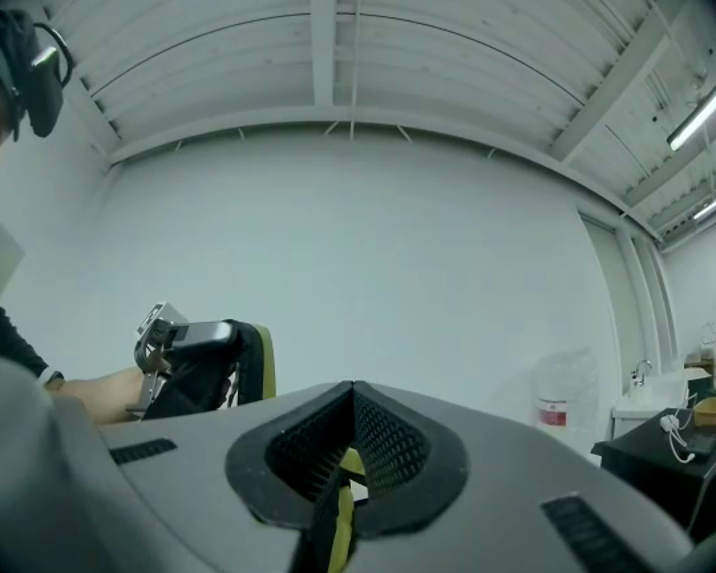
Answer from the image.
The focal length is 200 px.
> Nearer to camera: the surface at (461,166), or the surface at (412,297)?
surface at (412,297)
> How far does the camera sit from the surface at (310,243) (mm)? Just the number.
806
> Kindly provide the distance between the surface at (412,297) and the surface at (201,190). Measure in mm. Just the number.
1221
